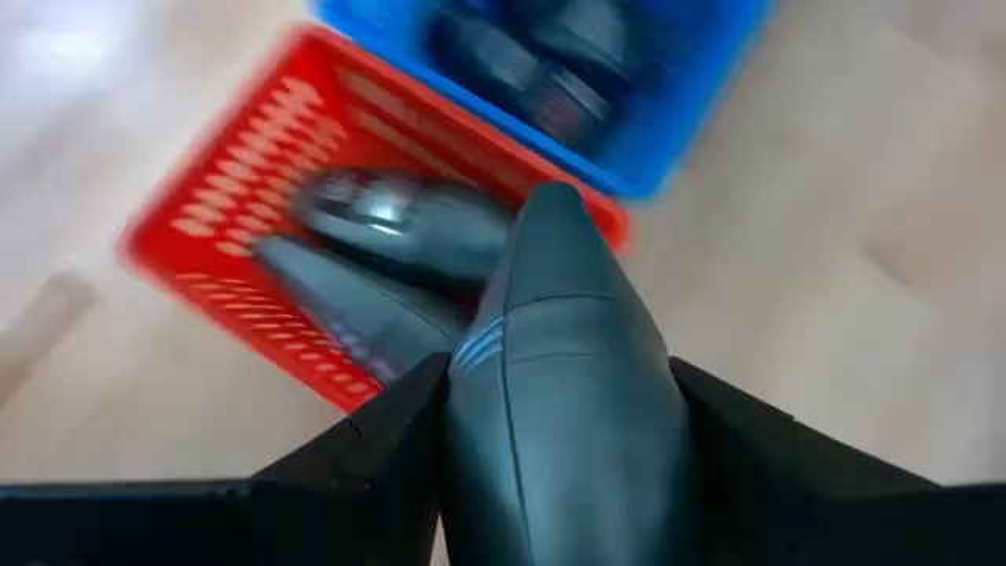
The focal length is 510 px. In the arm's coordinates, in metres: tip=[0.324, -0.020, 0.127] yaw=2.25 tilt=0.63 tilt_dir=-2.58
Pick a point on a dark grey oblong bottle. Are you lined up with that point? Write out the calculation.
Dark grey oblong bottle: at (560, 378)
Going straight down, the gripper lands at: (554, 377)
Offset right in the image ≈ -0.005 m
Offset up in the image ≈ -0.004 m
Image right, in the arm's axes = (cos(yaw), sin(yaw)) = (cos(2.25), sin(2.25)) = (-0.628, 0.778)
Image up, in the arm's axes = (-sin(yaw), cos(yaw)) = (-0.778, -0.628)
Move = offset right × image right + offset up × image up = -0.005 × (-0.628, 0.778) + (-0.004) × (-0.778, -0.628) = (0.006, -0.001) m
Goal = tip + move = (0.324, -0.020) + (0.006, -0.001) = (0.330, -0.021) m
Distance to move = √(0.006² + (-0.001)²) = 0.006 m
Lined up (within 0.02 m)? 0.006 < 0.02, so yes
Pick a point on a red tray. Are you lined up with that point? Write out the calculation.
Red tray: at (236, 220)
Going straight down, the gripper lands at: (554, 377)
Offset right in the image ≈ -0.115 m
Offset up in the image ≈ 0.074 m
Image right, in the arm's axes = (cos(yaw), sin(yaw)) = (cos(2.25), sin(2.25)) = (-0.628, 0.778)
Image up, in the arm's axes = (-sin(yaw), cos(yaw)) = (-0.778, -0.628)
Move = offset right × image right + offset up × image up = -0.115 × (-0.628, 0.778) + 0.074 × (-0.778, -0.628) = (0.015, -0.136) m
Goal = tip + move = (0.324, -0.020) + (0.015, -0.136) = (0.339, -0.156) m
Distance to move = √(0.015² + (-0.136)²) = 0.137 m
Lined up (within 0.02 m)? 0.137 ≥ 0.02, so no
